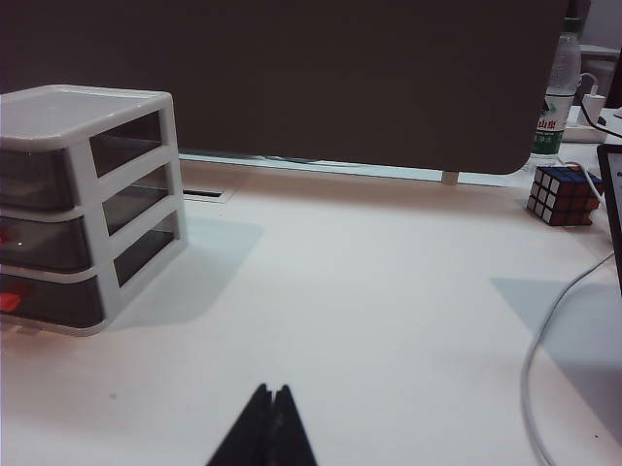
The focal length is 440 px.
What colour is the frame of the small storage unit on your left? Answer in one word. White
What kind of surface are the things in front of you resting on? They are resting on a smooth white tabletop.
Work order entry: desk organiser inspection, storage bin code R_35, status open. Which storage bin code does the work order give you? The work order gives the storage bin code R_35.
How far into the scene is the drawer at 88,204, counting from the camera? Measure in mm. The camera is 319 mm from the drawer at 88,204.
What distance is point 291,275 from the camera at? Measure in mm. Point 291,275 sits about 438 mm away.
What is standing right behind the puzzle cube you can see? A plastic bottle
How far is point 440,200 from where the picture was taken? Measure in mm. Depth: 622 mm.
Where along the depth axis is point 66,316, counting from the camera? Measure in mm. Somewhere near 346 mm.
